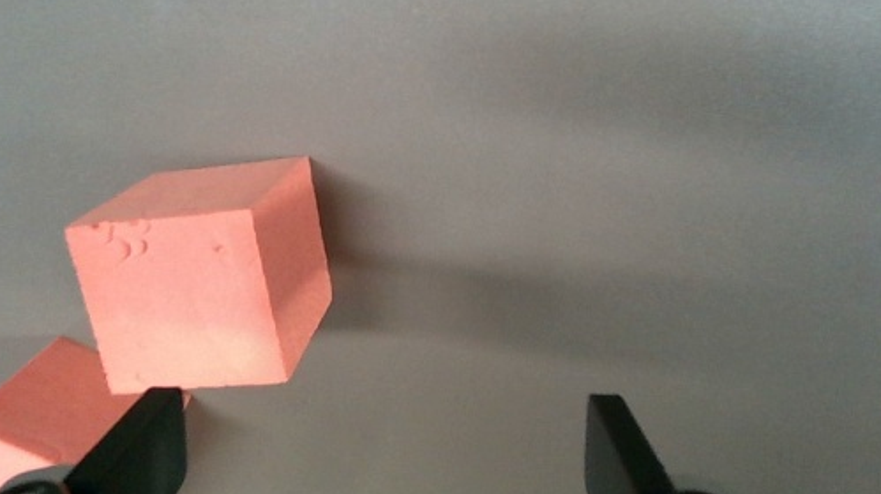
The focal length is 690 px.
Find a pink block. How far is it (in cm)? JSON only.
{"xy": [202, 272], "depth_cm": 20.7}
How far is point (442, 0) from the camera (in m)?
0.234
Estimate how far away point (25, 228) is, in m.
0.277
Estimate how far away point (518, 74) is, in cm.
23.9
